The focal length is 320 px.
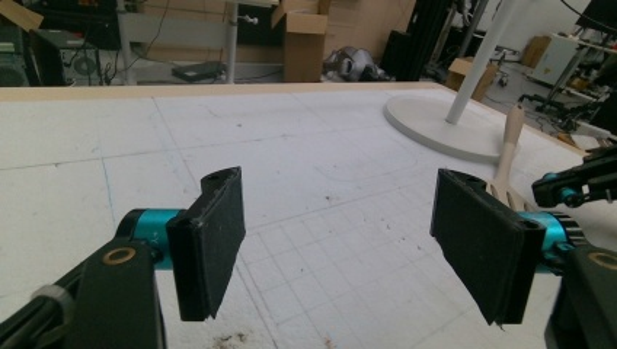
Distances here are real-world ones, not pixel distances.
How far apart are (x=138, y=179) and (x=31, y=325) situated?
23.4cm

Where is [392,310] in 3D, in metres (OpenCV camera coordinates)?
(0.055, 0.090, 0.208)

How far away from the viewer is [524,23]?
408.3 cm

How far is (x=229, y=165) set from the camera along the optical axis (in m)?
0.310

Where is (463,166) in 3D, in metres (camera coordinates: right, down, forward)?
(0.198, -0.010, 0.403)

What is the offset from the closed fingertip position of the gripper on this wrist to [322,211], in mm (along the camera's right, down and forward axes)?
(2, 25, 164)

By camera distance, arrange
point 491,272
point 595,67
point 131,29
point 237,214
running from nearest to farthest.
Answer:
1. point 491,272
2. point 237,214
3. point 131,29
4. point 595,67

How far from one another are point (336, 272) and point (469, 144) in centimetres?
31.4

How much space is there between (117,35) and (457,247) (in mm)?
2679

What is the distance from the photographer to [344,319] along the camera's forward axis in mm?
196

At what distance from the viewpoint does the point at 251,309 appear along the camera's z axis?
19.1 centimetres

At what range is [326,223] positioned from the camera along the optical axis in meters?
0.267

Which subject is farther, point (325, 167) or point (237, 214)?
point (325, 167)

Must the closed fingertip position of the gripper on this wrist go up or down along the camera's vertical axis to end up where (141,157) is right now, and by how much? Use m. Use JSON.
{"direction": "up", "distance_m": 0.023}

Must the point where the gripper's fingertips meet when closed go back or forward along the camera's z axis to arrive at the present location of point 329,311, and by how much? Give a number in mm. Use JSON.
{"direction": "forward", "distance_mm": 85}

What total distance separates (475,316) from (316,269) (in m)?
0.113

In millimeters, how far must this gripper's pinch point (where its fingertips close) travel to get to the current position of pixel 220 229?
46

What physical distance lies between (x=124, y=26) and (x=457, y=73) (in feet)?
8.731

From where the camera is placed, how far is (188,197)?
262 mm

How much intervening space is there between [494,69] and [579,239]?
3.407 m

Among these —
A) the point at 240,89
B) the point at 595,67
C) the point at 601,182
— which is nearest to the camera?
the point at 601,182

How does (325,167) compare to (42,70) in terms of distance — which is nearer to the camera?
(325,167)

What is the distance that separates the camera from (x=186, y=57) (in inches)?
95.82

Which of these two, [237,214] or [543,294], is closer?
[237,214]

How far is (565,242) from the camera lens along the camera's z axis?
0.074 m

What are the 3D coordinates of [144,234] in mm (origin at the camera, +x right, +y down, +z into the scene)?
(-40, 15, 77)

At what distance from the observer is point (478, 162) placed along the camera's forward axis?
419 mm
